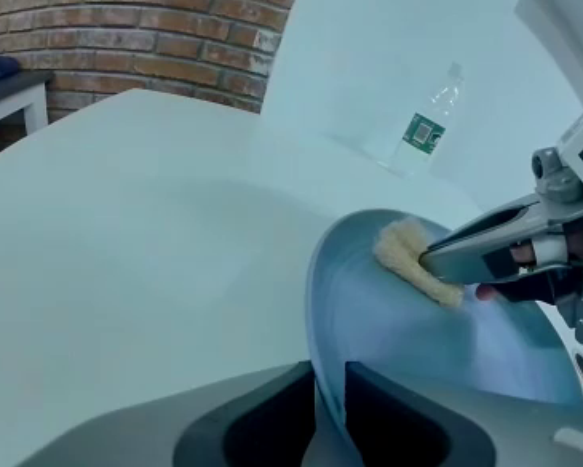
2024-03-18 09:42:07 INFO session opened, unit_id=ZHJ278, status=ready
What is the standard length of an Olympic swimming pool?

An Olympic swimming pool is 50 metres long.

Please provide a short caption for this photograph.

Robotic grippers holding a blue plate and a sponge

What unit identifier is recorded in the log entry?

ZHJ278

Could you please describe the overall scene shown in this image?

A gripper with dark fingertips holds the rim of a blue plate in the foreground, while another robotic gripper presses a tan sponge against the plate. A clear plastic bottle with a green label stands on the white surface behind them. A brick wall is visible in the background.

I'd like the distance from the camera to the sponge at [411, 264]. (in millimeters) No need to be exact. Number only.

173

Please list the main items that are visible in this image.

Plate, sponge, plastic bottle, robotic grippers, white table, brick wall

